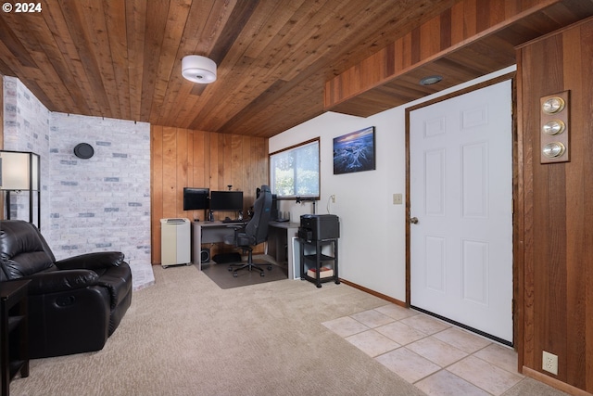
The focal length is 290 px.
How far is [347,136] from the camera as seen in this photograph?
384 cm

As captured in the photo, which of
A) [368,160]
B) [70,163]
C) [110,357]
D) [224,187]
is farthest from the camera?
[224,187]

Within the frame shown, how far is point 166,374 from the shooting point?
190cm

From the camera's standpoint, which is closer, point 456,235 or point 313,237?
point 456,235

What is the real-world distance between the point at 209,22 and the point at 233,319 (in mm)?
2511

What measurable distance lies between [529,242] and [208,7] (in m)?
2.59

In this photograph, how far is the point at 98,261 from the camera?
2820 millimetres

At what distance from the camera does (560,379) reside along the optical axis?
67.4 inches

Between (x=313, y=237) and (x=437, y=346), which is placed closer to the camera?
(x=437, y=346)

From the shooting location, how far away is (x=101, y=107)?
4078 millimetres

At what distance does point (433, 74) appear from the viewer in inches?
90.7

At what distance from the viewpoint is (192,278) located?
4168 mm

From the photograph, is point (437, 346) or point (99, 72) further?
point (99, 72)

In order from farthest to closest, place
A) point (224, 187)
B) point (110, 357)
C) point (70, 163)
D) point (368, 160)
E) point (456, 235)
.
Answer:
point (224, 187), point (70, 163), point (368, 160), point (456, 235), point (110, 357)

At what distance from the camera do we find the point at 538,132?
1804mm

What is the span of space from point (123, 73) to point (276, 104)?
1.77 m

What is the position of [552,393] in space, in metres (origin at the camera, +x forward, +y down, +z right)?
(1.69, 1.14, 1.50)

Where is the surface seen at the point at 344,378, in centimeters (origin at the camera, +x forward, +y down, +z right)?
(185, 116, 31)

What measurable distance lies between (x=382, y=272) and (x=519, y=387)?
1655 mm

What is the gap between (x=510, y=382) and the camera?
1809 mm

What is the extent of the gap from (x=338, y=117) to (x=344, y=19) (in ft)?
6.66

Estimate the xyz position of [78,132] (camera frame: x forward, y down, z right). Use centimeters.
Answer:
(448, -102, -338)

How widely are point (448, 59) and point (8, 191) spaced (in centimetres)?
419
